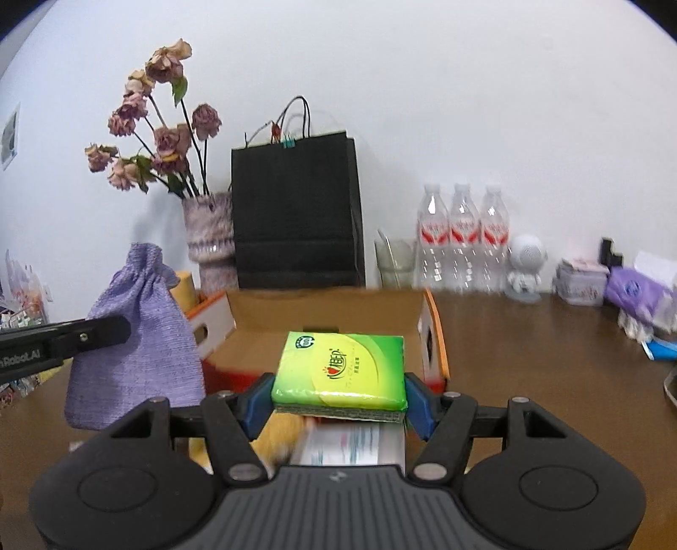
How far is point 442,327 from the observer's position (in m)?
0.49

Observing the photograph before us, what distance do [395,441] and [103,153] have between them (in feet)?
2.63

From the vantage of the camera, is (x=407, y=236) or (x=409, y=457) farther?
(x=407, y=236)

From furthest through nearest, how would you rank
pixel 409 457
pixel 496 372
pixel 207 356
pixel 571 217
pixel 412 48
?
pixel 571 217, pixel 412 48, pixel 207 356, pixel 496 372, pixel 409 457

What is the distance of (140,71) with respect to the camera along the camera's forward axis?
0.41 meters

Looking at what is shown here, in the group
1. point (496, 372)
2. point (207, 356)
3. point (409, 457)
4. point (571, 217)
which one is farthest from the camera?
point (571, 217)

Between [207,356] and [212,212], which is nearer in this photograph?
[207,356]

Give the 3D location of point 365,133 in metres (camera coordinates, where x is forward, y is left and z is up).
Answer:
(0.586, -0.053, 0.357)

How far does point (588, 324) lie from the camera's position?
1.435 feet

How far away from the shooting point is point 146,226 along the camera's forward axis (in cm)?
79.8

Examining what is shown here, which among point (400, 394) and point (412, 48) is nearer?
point (400, 394)

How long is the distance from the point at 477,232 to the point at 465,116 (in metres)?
0.25

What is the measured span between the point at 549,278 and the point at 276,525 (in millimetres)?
748

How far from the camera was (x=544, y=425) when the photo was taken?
7.1cm

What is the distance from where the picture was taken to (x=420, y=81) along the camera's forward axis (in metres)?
0.52

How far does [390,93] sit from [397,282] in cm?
40.6

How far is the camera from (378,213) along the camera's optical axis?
0.65 metres

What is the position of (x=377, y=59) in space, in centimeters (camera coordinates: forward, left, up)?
(51.2, -7.8, 52.2)

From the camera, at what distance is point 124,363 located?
0.612 feet

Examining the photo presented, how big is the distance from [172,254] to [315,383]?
84.5 cm

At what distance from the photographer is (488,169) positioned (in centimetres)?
55.3

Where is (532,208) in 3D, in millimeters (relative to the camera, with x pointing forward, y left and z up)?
(558, -411, 206)

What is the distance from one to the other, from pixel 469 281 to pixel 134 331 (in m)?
0.60
